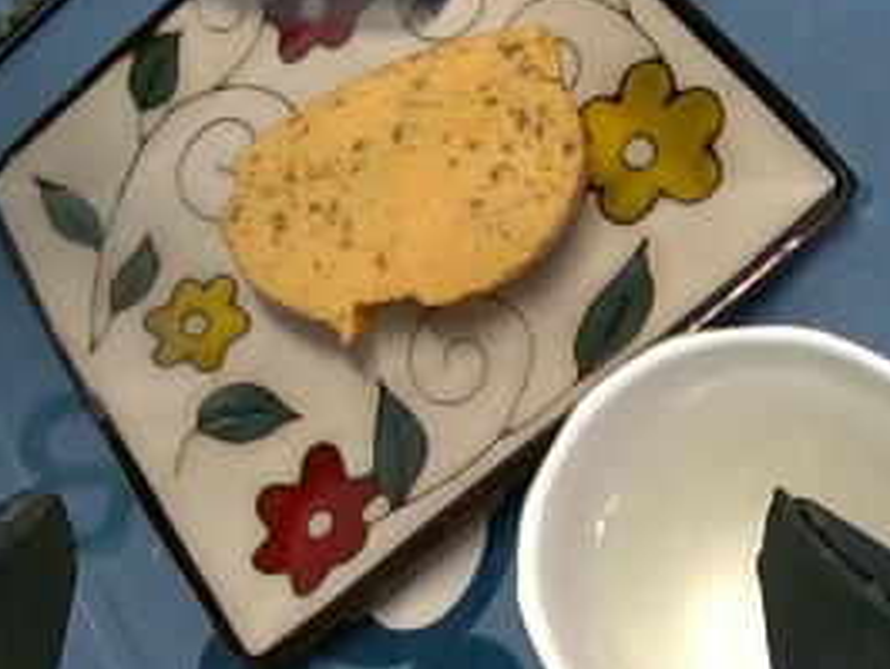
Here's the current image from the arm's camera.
<question>In photo terms, if a rope tied to the mug is pulled rightwards, does the mug move away from the centre or toward the centre?</question>
<answer>away from the centre</answer>
<question>Which image half, right or left, should the arm drop a lid in so it is on the other side from the mug?</question>
<answer>left</answer>
<question>Which of the image's two halves, left or right, should you print if you want the part of the plate located at (293, 462) in the print?</question>
<answer>left</answer>
